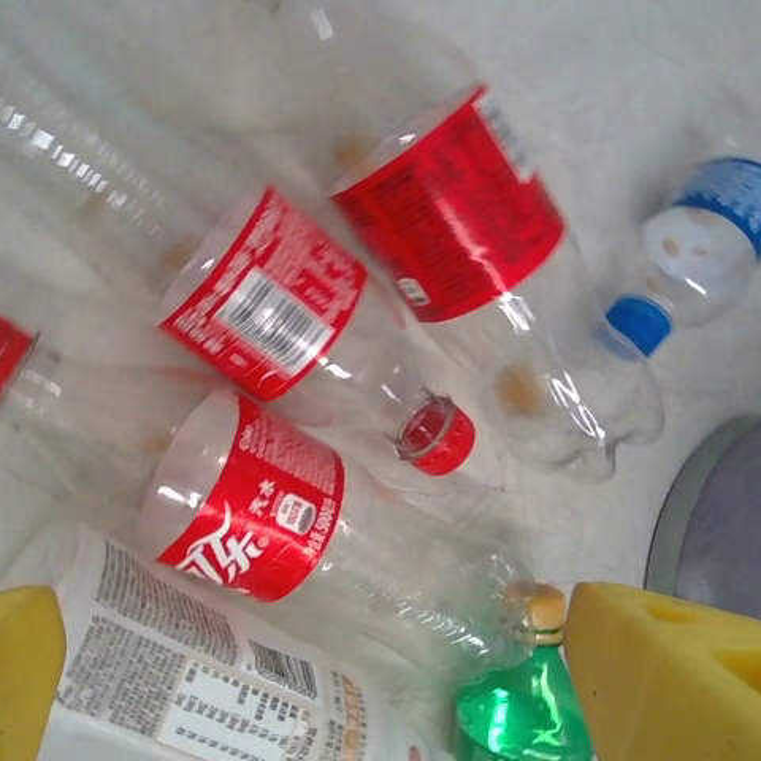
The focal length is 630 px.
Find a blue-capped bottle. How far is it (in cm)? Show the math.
Position in the image: (706, 244)
Edge pixels: (673, 199), (754, 274)
Span in the image = sqrt((754 - 673)^2 + (274 - 199)^2) = 110 px
Physical span: about 5.5 cm
Distance from the camera = focal length * physical span / span in the image = 630 * 5.5 / 110 = 31.5 cm
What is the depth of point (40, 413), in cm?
19.0
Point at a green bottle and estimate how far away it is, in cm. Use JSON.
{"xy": [519, 714], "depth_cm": 26.8}
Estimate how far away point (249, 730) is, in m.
0.191
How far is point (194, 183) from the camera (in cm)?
24.0
